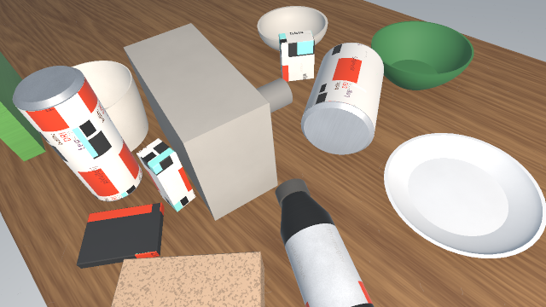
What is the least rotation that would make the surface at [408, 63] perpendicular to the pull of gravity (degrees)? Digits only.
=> 2
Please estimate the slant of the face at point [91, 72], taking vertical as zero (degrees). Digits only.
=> 3
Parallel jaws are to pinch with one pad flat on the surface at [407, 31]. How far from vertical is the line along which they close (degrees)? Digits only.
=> 67
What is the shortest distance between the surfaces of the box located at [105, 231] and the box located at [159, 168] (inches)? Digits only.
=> 0.2
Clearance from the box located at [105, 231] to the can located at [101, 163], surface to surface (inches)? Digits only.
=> 0.6
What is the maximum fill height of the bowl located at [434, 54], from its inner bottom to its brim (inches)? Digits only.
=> 1.6
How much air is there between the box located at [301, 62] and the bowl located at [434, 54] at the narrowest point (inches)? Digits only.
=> 2.8
